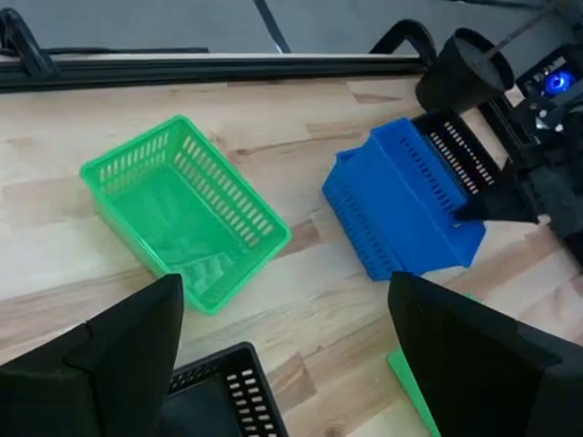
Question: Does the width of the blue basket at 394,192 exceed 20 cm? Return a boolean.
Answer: False

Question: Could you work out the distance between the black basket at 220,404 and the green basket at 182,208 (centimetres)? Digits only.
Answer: 18.0

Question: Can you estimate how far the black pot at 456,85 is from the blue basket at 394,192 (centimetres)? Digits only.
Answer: 30.7

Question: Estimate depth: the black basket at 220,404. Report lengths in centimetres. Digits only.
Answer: 32.2

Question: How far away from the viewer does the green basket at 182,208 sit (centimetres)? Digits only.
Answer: 38.3

